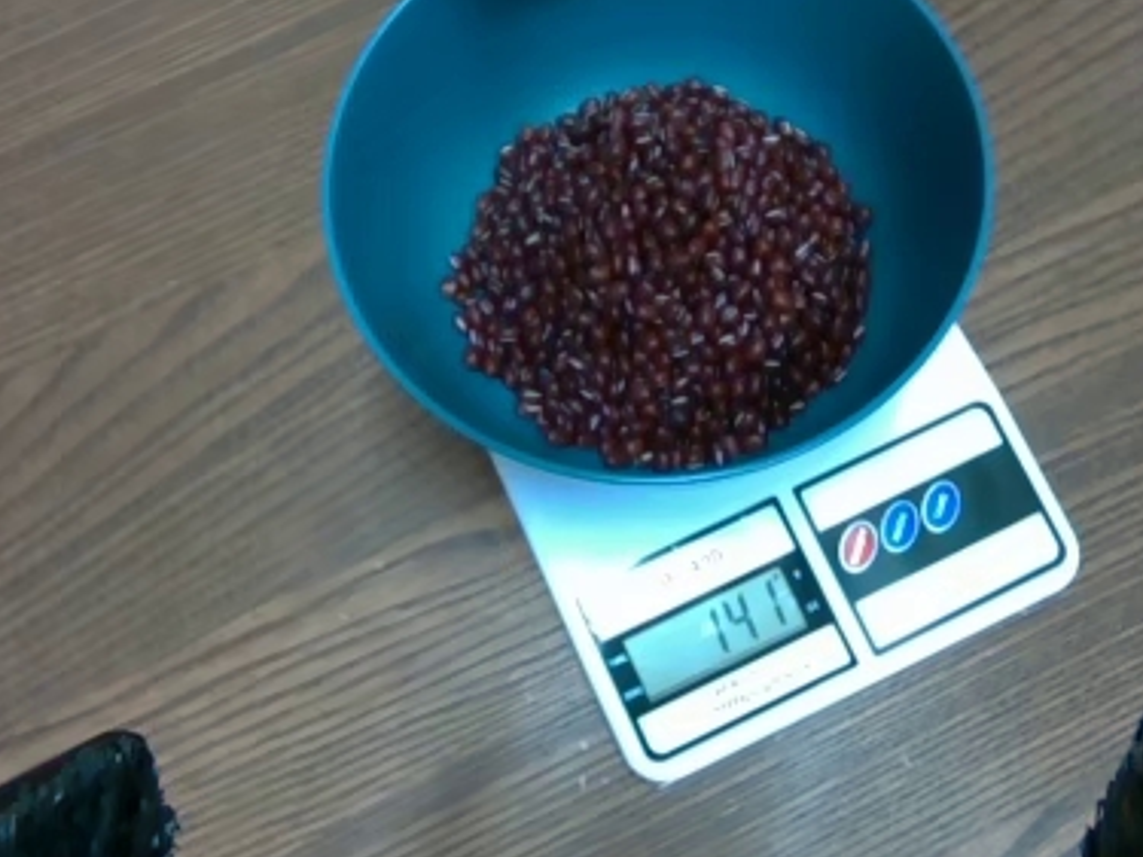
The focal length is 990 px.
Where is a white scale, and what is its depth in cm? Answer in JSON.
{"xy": [757, 590], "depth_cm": 29.8}
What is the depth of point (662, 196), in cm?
30.3
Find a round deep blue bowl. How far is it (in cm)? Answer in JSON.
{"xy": [772, 13], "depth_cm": 29.2}
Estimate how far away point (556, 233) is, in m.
0.302
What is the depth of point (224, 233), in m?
0.360
